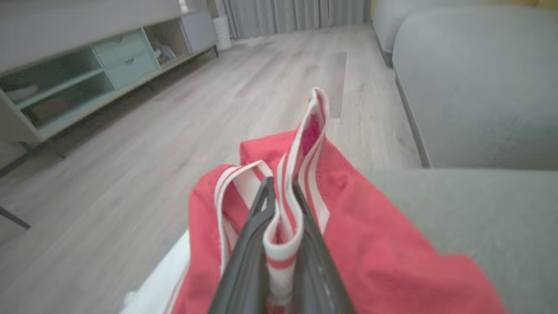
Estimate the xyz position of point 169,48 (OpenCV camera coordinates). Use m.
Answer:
(-1.053, -1.140, 2.018)

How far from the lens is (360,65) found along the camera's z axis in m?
1.549

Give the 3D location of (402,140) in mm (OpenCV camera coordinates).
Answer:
(491, -103, 835)

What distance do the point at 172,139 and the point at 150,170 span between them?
0.807 ft

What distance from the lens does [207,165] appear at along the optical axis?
923 millimetres

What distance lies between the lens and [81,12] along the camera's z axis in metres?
1.408

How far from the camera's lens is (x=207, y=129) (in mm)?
1170

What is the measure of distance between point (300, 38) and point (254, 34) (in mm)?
1003

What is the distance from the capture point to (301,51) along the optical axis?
2.115 m

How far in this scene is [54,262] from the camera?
2.174 feet

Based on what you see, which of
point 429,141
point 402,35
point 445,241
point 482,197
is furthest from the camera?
point 402,35

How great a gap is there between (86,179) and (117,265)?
63.5 cm

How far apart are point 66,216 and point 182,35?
1.855 m

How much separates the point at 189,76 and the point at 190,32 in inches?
17.09

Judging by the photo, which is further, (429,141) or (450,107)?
(429,141)

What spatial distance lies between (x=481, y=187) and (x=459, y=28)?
763 millimetres

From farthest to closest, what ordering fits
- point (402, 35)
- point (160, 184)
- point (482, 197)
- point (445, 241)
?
point (402, 35) > point (160, 184) > point (482, 197) > point (445, 241)

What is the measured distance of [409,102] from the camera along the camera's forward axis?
2.622 ft

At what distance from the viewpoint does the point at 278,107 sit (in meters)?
1.230

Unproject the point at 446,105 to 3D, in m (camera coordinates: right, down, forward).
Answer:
(0.404, -0.146, 0.499)

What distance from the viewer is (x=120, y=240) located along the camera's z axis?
2.257ft

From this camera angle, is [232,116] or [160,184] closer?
[160,184]

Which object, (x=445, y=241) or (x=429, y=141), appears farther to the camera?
(x=429, y=141)
